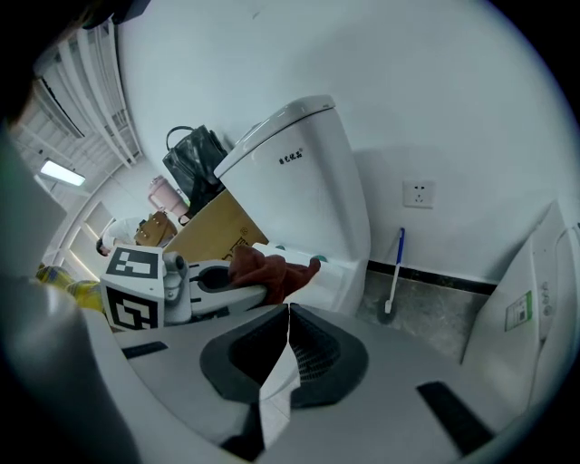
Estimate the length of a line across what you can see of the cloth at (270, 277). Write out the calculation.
Real size ≈ 10.8 cm
Opposite edges: (228, 270), (305, 284)
Size in the image = sqrt((305 - 228)^2 + (284 - 270)^2) = 78 px
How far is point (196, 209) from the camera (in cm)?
44.8
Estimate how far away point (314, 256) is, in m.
0.37
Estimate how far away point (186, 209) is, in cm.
53.5
